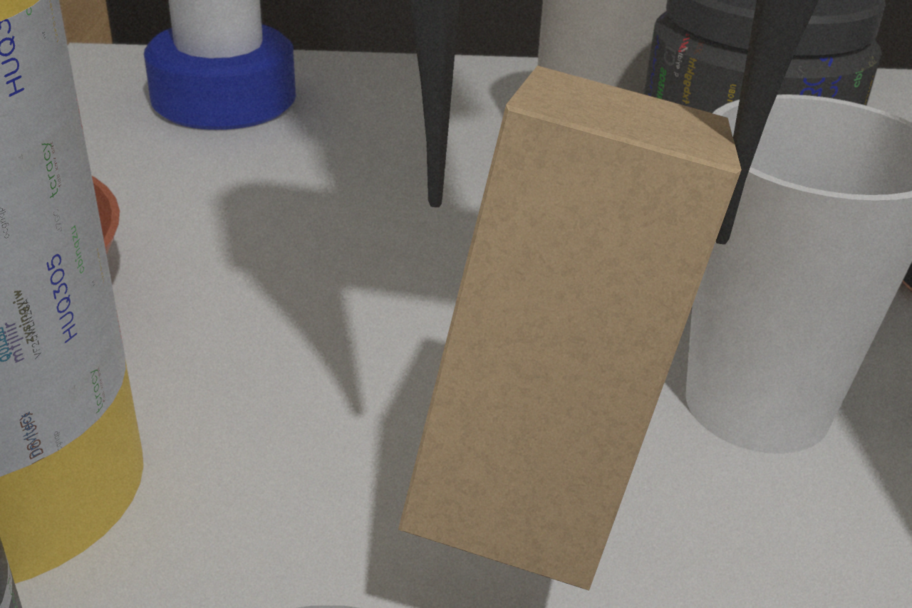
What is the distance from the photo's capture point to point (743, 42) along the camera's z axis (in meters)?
0.35

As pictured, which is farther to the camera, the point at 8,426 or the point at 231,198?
the point at 231,198

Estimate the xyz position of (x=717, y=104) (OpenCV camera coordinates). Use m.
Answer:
(0.094, -0.072, 0.363)

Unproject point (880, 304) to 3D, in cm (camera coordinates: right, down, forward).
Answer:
(12.9, 0.0, 30.6)

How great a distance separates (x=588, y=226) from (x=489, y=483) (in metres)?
0.07

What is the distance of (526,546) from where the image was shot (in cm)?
23.2

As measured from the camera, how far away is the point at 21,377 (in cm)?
25.5

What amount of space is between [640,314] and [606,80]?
272mm

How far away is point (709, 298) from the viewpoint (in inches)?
12.76

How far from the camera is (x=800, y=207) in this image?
0.922 ft

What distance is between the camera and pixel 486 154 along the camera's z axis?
0.52m

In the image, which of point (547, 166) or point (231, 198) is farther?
point (231, 198)

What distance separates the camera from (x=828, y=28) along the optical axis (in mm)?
344

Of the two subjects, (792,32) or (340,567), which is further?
(340,567)

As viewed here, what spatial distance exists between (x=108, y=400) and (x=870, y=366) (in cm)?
27.4

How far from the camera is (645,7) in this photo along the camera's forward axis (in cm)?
43.8

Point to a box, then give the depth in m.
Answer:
(567, 320), 0.210 m

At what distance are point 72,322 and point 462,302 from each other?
113 mm
